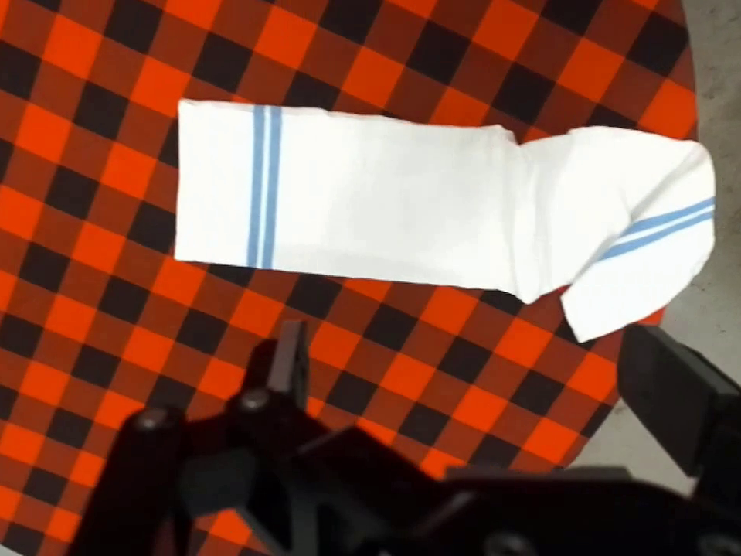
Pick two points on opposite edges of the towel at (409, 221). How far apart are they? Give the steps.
True span ≈ 47.0 cm
Edge pixels: (177, 206), (713, 241)
Apparent span = √((713 − 177)² + (241 − 206)²) = 537 px
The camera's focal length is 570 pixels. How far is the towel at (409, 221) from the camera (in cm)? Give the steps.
Distance from the camera = focal length × true span / apparent span = 570 × 47.0 / 537 = 49.9 cm
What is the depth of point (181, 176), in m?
0.51
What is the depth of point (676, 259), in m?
0.49
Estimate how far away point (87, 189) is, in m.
0.52
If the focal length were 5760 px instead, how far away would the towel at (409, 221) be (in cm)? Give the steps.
Distance from the camera = focal length × true span / apparent span = 5760 × 47.0 / 537 = 504.1 cm
